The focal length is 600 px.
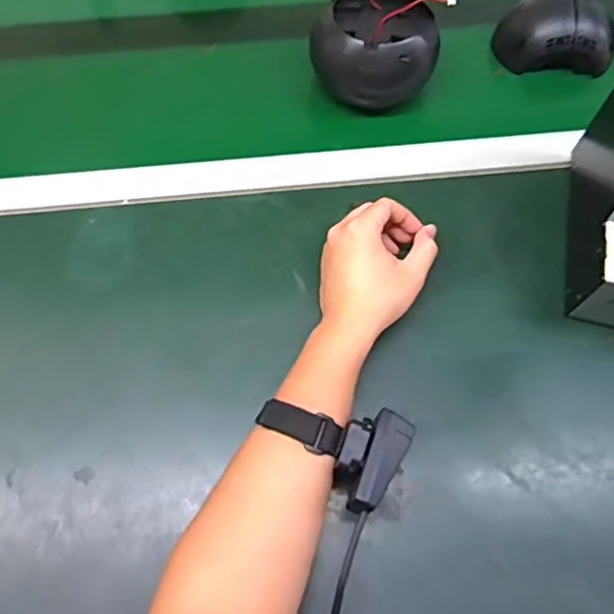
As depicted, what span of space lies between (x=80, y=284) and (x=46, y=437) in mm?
137

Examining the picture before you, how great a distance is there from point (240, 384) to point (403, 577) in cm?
18.7

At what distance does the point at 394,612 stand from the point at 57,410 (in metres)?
0.301

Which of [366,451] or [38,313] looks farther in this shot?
[38,313]

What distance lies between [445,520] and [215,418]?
0.194m

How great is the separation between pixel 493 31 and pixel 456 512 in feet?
1.704

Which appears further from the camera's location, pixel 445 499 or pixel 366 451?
pixel 445 499

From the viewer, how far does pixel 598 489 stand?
1.592ft

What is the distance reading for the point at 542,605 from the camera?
458 millimetres

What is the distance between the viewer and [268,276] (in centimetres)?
54.7

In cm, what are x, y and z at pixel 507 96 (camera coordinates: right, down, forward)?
(23.2, -24.6, 68.0)

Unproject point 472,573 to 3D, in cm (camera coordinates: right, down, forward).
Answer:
(12.1, 19.3, 46.6)

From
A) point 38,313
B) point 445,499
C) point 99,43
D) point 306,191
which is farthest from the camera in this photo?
point 99,43

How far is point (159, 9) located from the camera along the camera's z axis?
1.101 metres

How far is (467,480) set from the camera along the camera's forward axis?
0.486 meters

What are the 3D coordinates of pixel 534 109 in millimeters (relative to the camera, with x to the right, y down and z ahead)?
(262, -229, 678)

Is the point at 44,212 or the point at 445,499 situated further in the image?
the point at 44,212

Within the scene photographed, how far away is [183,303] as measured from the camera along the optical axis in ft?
1.733

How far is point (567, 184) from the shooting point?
0.592 meters

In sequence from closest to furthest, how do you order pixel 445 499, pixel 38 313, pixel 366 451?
1. pixel 366 451
2. pixel 445 499
3. pixel 38 313

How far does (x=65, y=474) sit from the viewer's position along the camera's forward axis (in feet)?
1.572

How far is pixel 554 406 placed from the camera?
0.507m

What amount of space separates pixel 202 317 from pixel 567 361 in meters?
0.314
